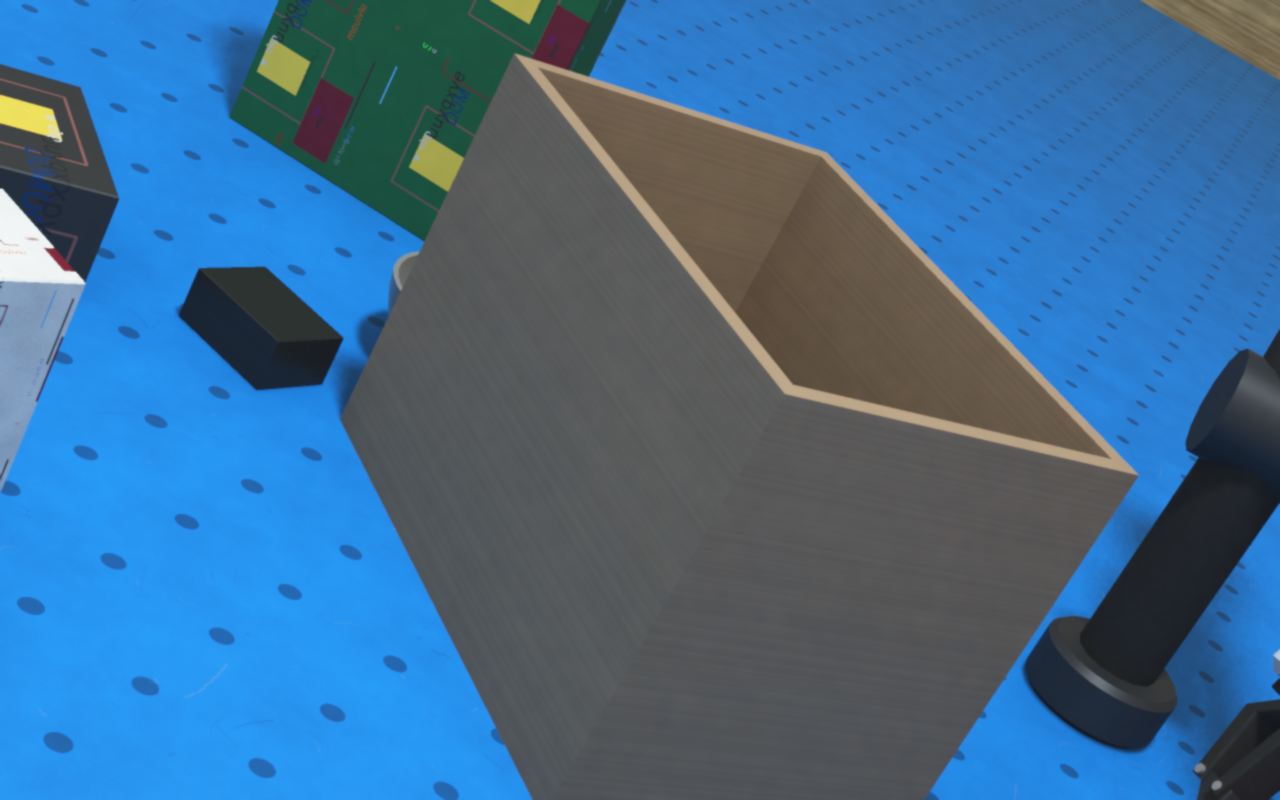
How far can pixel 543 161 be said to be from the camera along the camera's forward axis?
0.99 m

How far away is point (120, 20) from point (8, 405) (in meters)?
0.76

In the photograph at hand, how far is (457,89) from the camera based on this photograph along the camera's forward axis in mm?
1343

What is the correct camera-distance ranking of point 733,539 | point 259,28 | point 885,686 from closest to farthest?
point 733,539 → point 885,686 → point 259,28

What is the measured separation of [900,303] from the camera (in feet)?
3.47

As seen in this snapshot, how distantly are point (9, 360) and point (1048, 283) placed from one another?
1394 millimetres

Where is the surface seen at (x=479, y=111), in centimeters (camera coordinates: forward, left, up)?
(134.2, 10.2, 18.2)

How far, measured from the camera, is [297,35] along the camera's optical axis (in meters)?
1.37

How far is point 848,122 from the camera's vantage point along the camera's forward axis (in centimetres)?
217.6

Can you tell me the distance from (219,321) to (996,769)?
1.550 feet

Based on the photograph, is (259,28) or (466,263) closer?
(466,263)

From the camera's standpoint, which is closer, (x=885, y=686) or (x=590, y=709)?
(x=590, y=709)

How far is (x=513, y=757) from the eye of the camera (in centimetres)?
92.1

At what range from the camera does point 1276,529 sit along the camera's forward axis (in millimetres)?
1685

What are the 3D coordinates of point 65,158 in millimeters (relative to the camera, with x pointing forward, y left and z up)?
(1077, 292, 123)

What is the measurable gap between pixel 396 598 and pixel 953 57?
1889mm

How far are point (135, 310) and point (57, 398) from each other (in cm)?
12.1

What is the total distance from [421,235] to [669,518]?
1.845ft

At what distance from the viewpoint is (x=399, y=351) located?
42.30 inches

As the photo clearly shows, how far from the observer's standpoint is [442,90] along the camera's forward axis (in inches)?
53.02

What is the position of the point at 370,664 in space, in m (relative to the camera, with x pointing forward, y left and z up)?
(0.934, 0.119, -0.116)

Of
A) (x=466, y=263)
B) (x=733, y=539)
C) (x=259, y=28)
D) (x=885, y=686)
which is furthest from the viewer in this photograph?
(x=259, y=28)

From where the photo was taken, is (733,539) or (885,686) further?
(885,686)
